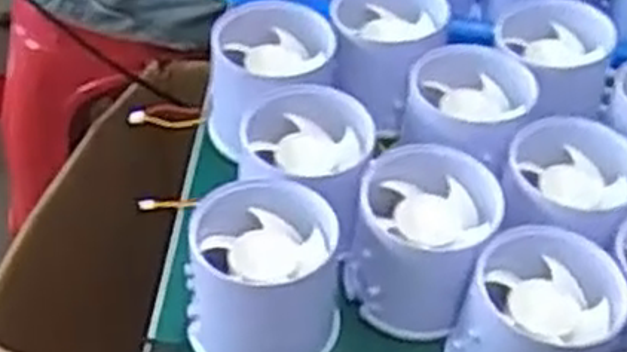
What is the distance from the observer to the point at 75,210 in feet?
3.05

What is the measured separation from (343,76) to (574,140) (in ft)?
0.34

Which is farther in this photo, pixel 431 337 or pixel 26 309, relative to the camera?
pixel 26 309

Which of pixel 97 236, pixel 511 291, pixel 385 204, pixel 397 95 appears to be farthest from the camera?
pixel 97 236

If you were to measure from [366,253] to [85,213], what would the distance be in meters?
0.58

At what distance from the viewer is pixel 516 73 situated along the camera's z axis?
443 mm

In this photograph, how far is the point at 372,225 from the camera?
38.3cm

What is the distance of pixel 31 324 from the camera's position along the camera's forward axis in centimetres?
96.1

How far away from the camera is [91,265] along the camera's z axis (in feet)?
3.10

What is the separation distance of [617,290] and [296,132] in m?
0.14

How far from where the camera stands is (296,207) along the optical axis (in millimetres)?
384

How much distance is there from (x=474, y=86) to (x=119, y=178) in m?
0.52

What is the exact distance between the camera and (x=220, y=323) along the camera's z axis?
39.3 cm

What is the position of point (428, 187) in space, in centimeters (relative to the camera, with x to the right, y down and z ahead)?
(4.3, 0.4, 39.9)

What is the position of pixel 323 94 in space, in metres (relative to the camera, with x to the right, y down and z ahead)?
(0.004, -0.033, 0.426)

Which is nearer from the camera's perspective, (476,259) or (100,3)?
(476,259)

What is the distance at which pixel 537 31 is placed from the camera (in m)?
0.47

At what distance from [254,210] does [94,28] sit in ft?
2.09

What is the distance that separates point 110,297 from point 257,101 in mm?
569

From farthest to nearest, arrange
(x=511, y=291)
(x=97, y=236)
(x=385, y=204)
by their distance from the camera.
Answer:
(x=97, y=236) > (x=385, y=204) > (x=511, y=291)

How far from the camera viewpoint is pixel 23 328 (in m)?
0.96

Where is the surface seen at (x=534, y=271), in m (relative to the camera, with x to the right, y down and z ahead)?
(0.078, 0.034, 0.371)
